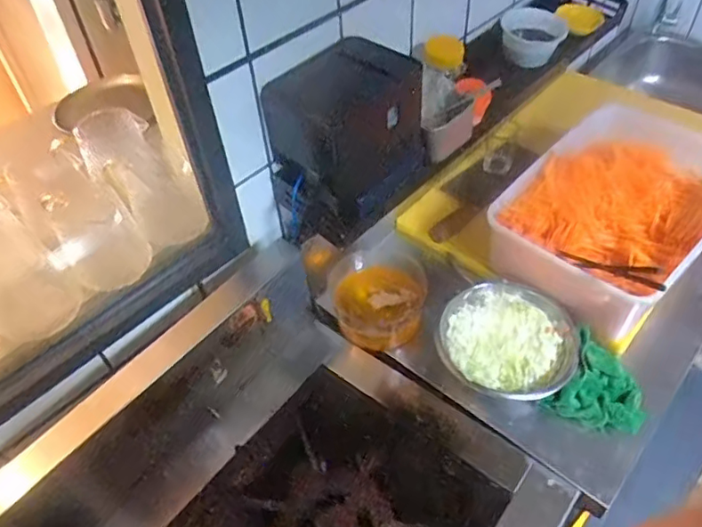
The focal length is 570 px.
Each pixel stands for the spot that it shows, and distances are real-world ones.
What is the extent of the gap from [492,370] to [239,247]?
37.5 centimetres

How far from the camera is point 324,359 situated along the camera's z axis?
87.0 cm

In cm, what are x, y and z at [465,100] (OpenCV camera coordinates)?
(16.0, -22.7, 79.1)

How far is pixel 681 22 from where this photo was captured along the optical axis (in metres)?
1.196

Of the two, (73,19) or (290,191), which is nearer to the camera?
(290,191)

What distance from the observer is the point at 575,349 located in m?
0.740

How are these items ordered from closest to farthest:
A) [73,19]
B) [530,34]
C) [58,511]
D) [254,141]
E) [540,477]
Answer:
[58,511] → [540,477] → [254,141] → [530,34] → [73,19]

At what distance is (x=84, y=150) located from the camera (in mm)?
774

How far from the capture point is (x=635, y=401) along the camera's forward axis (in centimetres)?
70.5

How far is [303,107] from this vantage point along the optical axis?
2.295 feet

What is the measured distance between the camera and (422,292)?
826mm

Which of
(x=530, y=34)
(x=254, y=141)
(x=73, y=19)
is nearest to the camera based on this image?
(x=254, y=141)

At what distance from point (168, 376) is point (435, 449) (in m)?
0.340

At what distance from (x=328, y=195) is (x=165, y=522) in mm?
443

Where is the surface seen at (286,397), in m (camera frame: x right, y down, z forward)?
(-0.087, 0.181, 0.770)

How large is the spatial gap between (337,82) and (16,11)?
1266mm

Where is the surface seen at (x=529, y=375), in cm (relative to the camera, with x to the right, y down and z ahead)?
(23.2, 14.5, 73.6)

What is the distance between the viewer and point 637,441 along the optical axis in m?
0.688

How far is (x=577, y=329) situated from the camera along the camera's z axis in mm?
757

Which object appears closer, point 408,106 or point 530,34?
point 408,106

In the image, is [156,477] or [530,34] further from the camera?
[530,34]

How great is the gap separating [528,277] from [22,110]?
155.4cm

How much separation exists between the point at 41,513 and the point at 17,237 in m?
0.313
